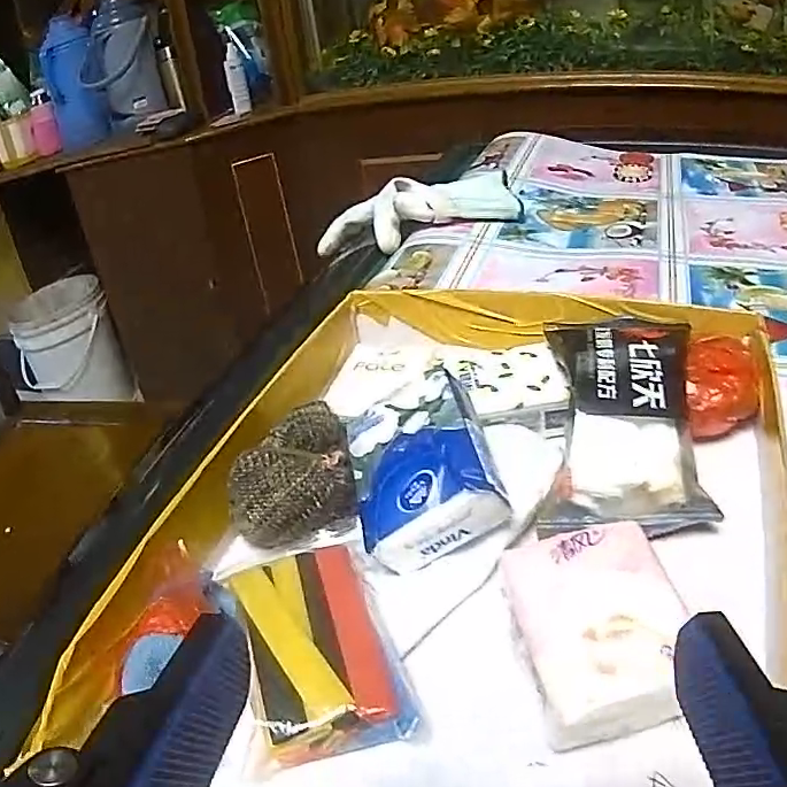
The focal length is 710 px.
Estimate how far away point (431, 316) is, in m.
0.40
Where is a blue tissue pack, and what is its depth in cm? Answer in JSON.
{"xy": [432, 504], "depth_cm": 26.3}
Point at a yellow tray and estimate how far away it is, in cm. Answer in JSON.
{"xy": [784, 486], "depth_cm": 25.6}
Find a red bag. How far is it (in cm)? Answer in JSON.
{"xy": [718, 383], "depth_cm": 31.7}
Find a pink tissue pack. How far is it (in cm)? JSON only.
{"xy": [594, 635], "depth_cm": 21.7}
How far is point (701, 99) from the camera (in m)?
1.25
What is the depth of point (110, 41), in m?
1.37
